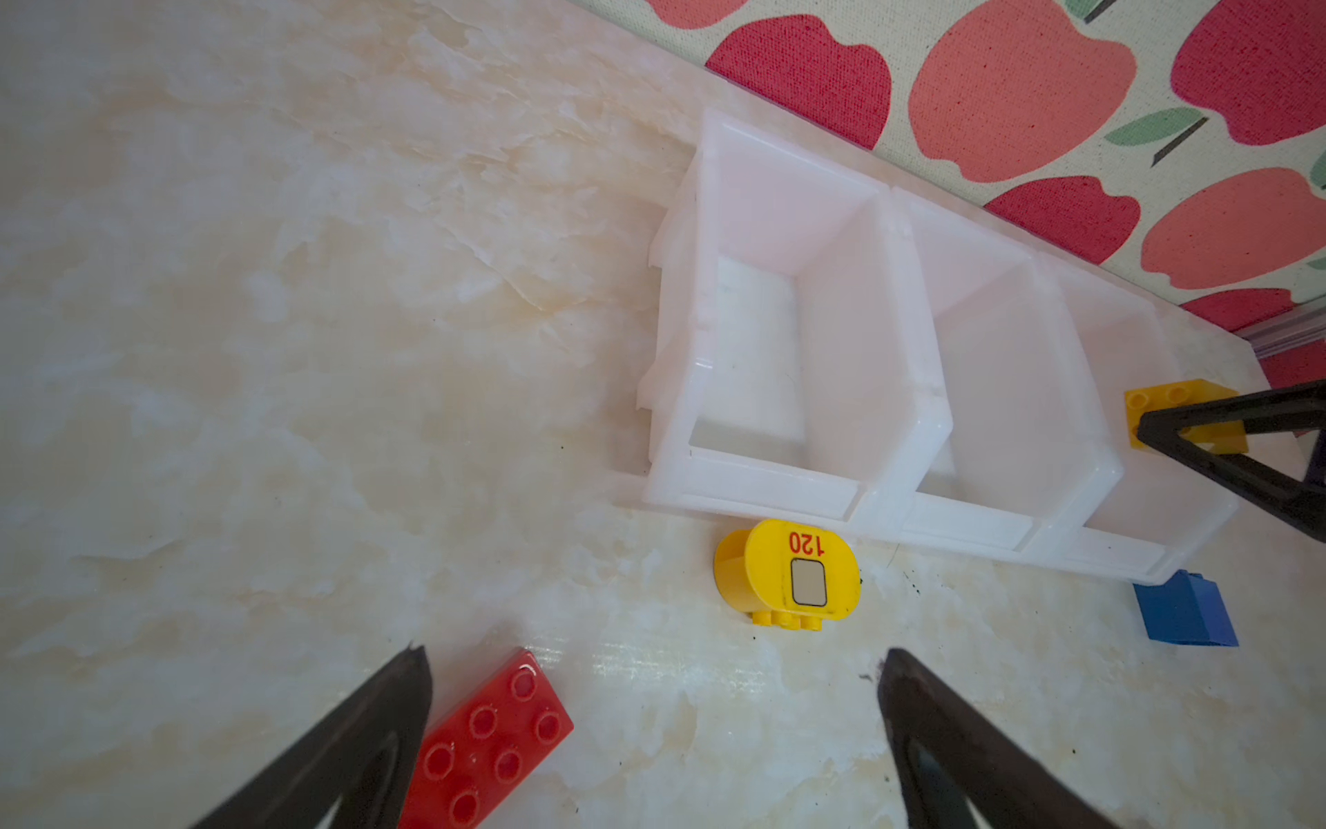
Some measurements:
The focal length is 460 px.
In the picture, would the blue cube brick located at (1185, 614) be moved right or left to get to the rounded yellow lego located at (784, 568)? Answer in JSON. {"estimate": "left"}
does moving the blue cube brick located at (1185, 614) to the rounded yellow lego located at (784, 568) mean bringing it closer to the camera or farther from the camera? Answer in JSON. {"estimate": "closer"}
